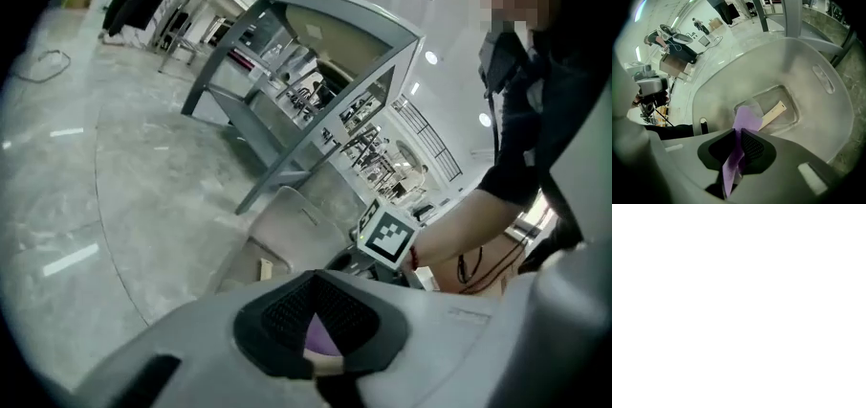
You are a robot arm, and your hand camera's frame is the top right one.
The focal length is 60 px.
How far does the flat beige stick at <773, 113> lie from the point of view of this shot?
0.250 m.

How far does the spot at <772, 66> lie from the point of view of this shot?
0.171 m.

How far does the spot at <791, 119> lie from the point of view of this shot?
0.221 m.

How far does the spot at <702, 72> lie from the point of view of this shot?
0.718 m.

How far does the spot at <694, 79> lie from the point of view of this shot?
0.809 m.

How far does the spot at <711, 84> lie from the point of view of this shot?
0.184 m.

